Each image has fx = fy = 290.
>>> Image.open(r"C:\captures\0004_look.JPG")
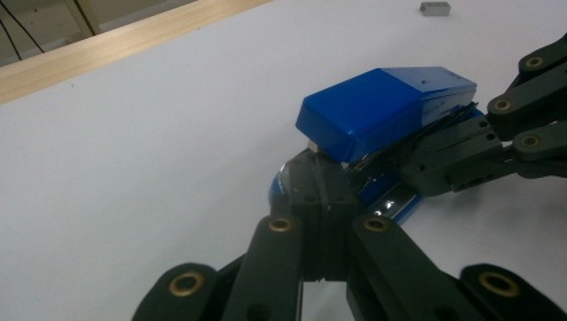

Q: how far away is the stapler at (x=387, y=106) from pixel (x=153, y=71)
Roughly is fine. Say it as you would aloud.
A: Nineteen centimetres
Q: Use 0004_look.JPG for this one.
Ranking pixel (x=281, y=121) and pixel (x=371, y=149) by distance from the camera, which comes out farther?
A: Pixel (x=281, y=121)
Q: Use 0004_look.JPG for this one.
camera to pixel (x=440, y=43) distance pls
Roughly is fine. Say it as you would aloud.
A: Twenty-four centimetres
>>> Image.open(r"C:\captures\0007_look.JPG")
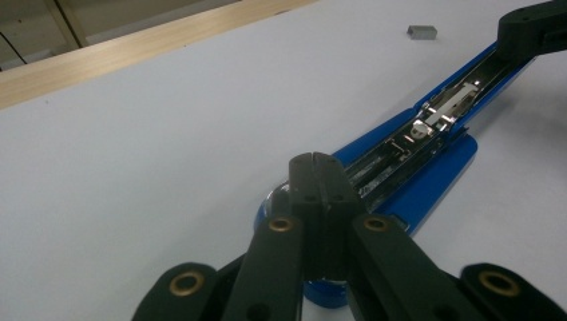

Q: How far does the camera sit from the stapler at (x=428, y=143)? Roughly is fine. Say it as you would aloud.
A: Fourteen centimetres
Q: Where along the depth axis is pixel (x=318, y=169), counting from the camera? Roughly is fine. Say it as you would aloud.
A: Ten centimetres
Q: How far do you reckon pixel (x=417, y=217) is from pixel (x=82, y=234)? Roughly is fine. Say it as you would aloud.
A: Sixteen centimetres
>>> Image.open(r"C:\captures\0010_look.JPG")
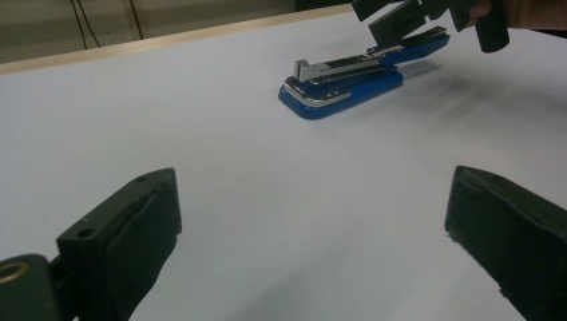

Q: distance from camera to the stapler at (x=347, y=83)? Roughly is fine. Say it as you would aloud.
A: Twenty-eight centimetres
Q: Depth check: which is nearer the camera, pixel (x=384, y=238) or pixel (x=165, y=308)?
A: Pixel (x=165, y=308)
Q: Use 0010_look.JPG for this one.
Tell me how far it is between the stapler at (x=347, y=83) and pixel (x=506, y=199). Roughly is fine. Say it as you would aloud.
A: Twenty-three centimetres
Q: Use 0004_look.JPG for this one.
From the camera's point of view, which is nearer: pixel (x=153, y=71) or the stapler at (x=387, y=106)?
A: The stapler at (x=387, y=106)
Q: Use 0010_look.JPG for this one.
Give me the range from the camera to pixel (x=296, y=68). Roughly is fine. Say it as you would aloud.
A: Twenty-six centimetres
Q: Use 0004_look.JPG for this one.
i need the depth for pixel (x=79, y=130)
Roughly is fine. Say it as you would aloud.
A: Eighteen centimetres
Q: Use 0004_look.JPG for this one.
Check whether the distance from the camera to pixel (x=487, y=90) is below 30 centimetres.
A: Yes
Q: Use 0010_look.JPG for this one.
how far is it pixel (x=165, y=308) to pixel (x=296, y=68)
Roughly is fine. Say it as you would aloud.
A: Twenty centimetres
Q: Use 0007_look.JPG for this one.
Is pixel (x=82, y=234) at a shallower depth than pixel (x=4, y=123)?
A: Yes
